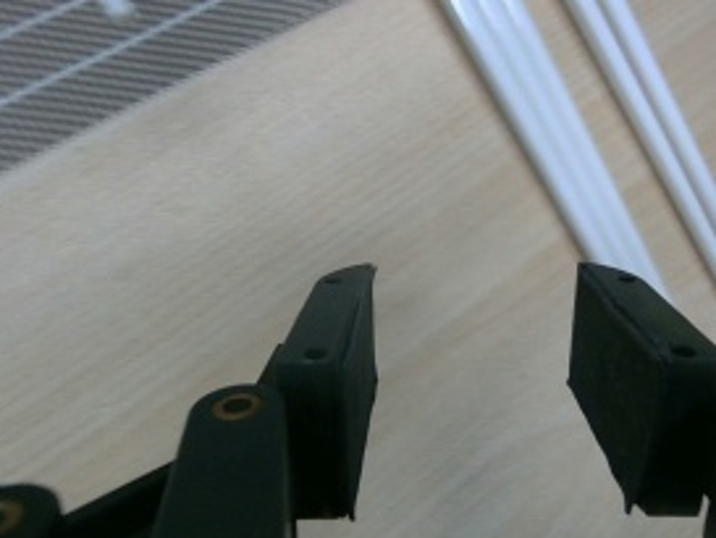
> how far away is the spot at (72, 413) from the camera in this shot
0.132 metres
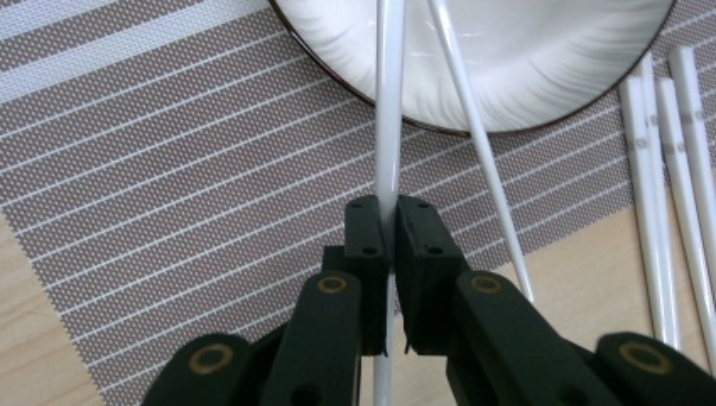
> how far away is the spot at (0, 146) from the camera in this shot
0.150 metres
